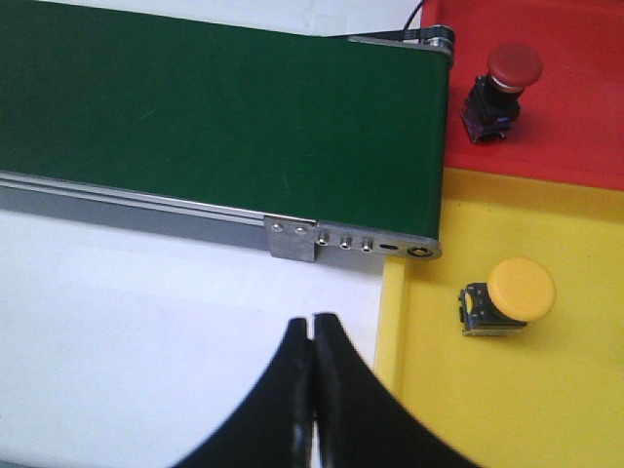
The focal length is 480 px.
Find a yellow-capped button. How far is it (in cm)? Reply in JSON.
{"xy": [521, 287], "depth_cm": 27.5}
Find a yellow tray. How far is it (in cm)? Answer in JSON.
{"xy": [531, 399], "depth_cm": 32.3}
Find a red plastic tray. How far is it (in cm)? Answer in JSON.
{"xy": [566, 136], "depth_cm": 40.7}
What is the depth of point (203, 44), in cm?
35.7
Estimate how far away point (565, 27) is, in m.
0.456
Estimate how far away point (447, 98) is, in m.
0.343
